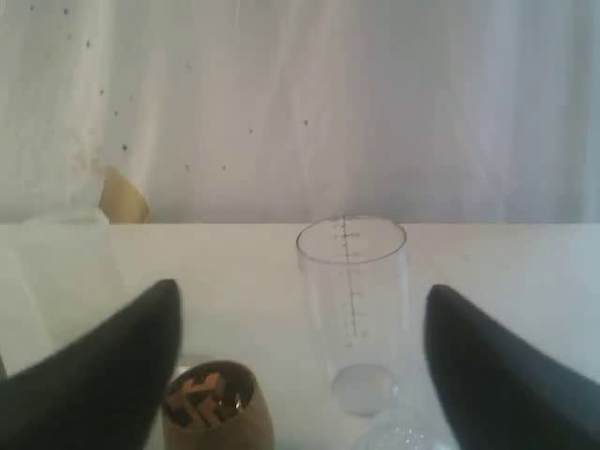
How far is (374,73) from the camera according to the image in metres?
0.690

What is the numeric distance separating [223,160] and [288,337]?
1.257 feet

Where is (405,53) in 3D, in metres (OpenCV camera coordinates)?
(0.155, -0.220, 0.678)

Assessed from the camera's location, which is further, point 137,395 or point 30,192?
point 30,192

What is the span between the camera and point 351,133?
0.717 metres

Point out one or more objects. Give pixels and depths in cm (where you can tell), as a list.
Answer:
- brown wooden cup (217, 412): 29.0 cm
- clear measuring cup (352, 300)

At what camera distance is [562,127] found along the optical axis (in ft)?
2.192

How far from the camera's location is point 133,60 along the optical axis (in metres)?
0.727

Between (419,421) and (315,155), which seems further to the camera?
(315,155)

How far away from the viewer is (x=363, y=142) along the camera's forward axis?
71.7 centimetres

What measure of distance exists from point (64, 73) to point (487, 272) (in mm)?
683

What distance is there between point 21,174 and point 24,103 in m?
0.121

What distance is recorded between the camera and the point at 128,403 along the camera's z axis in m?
0.089

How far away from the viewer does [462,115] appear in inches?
26.97

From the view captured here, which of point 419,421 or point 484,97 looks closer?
point 419,421

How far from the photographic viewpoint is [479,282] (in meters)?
0.495

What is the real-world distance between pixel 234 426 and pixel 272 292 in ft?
0.842

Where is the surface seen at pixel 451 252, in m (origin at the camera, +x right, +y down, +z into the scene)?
(0.186, 0.059, 0.565)
